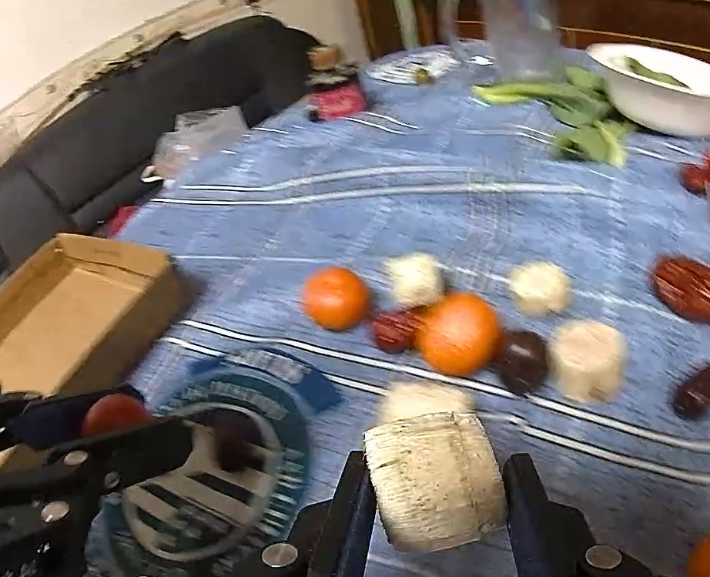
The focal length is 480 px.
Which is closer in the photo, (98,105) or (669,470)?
(669,470)

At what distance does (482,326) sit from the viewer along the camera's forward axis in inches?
7.22

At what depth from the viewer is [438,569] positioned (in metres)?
0.139

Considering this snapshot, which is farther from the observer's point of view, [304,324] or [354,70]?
[354,70]

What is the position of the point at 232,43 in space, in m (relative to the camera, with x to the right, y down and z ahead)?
(-0.367, -0.693, 1.184)

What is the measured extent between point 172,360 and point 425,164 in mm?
217

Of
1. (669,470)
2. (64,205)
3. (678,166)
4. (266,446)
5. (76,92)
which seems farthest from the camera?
(76,92)

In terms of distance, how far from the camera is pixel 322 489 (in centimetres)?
17.8

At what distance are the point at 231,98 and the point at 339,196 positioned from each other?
3.339 ft

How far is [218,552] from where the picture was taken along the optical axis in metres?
0.167

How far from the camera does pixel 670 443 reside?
0.145 m

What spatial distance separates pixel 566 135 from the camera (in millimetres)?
348

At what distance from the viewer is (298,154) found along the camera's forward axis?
0.390 meters

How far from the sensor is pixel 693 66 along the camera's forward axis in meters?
0.331

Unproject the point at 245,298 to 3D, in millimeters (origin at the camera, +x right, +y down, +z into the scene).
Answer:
(-69, 5, 291)

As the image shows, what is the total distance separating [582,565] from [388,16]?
5.418 ft

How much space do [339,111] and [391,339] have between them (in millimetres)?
352

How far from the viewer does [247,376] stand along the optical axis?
239mm

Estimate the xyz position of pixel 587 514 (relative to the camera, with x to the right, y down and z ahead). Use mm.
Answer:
(80, 79, 137)

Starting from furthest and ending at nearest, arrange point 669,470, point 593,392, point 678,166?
1. point 678,166
2. point 593,392
3. point 669,470

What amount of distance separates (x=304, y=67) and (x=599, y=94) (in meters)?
1.099

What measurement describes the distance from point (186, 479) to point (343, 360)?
3.81 inches

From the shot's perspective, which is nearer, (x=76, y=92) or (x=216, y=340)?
(x=216, y=340)
